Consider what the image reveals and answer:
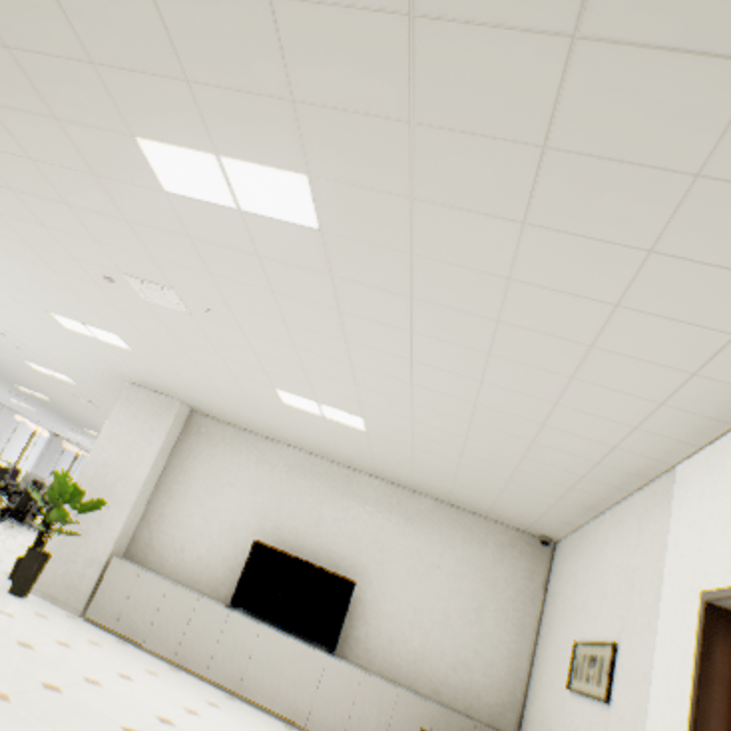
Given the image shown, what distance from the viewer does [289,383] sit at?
6449 mm

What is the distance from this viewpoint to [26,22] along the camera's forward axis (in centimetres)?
249

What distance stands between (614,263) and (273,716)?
7123mm

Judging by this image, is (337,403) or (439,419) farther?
(337,403)

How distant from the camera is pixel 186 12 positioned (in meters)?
2.16

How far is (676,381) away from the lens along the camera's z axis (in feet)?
12.0

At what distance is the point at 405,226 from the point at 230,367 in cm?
404

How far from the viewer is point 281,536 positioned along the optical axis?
9162 millimetres

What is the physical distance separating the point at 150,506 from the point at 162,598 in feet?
4.56

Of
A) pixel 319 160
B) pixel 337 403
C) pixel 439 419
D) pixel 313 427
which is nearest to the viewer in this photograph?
pixel 319 160

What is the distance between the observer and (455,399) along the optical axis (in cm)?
517

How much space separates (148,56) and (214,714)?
6446 millimetres

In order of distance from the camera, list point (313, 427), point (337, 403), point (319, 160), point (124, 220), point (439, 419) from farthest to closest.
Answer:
point (313, 427) > point (337, 403) > point (439, 419) > point (124, 220) > point (319, 160)

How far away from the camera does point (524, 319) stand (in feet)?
11.7

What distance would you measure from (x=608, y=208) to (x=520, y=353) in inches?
62.2

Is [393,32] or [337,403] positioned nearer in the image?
[393,32]

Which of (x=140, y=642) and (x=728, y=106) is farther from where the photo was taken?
(x=140, y=642)

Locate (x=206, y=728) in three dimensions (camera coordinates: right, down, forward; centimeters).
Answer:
(-147, 318, 621)

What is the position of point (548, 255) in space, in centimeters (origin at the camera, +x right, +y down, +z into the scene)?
(82, -51, 293)

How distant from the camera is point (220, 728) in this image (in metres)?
6.44

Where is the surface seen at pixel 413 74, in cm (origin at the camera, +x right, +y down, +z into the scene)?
(17, -103, 213)

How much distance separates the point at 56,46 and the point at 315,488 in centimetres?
748

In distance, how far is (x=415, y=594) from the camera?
29.0 feet
